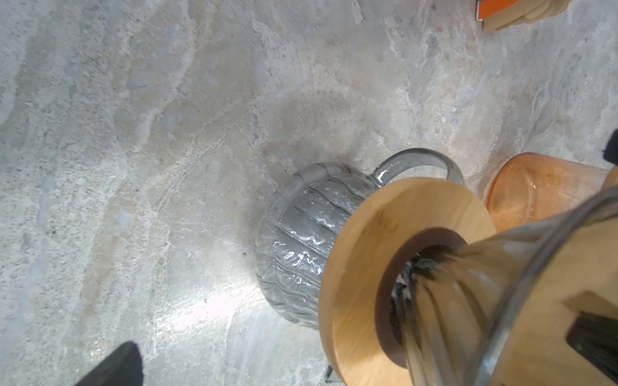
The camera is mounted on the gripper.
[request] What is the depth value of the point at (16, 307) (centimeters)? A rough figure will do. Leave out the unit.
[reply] 16
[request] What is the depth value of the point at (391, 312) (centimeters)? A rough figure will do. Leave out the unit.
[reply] 13
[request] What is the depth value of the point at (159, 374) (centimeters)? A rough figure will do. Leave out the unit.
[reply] 20
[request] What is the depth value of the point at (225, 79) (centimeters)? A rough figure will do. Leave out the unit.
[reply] 19
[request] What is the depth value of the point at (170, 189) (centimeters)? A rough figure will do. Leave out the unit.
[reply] 19
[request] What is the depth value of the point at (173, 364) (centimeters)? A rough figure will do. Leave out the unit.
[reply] 20
